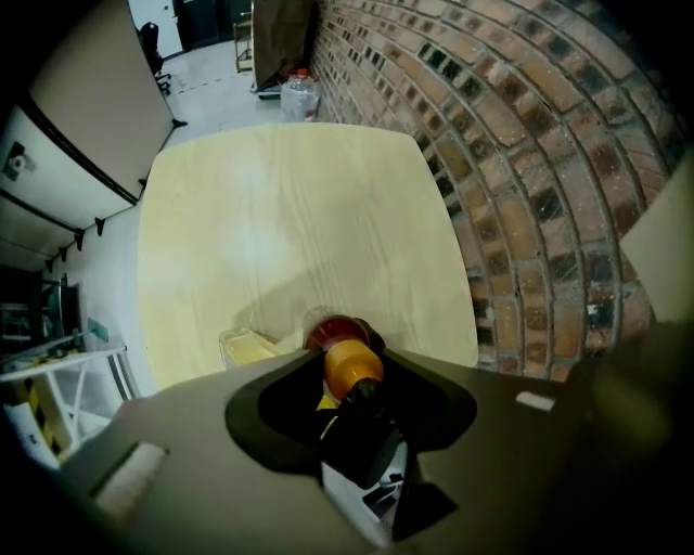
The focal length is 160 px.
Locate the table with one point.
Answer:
(282,206)

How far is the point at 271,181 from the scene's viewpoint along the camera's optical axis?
230 millimetres

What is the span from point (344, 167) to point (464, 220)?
0.275 meters

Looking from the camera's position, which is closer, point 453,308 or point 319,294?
point 319,294

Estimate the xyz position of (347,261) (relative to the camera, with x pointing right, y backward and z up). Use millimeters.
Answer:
(-3, -247, 17)

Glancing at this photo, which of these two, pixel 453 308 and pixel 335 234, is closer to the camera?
pixel 335 234

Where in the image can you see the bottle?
(355, 366)

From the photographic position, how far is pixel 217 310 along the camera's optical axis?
183 millimetres

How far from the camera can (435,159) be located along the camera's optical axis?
320mm

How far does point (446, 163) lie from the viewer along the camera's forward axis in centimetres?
29.7

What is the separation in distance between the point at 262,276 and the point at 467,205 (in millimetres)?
406

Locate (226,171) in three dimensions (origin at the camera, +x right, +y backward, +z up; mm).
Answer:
(-206, -209, 169)

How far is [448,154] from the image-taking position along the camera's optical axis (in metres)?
0.284

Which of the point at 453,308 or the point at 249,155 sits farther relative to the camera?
the point at 453,308

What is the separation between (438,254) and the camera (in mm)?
306

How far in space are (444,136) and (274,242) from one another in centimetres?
42.0

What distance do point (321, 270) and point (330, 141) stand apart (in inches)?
10.31

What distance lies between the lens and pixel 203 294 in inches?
7.08

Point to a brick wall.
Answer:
(522, 140)

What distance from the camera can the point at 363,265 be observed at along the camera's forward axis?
255 millimetres
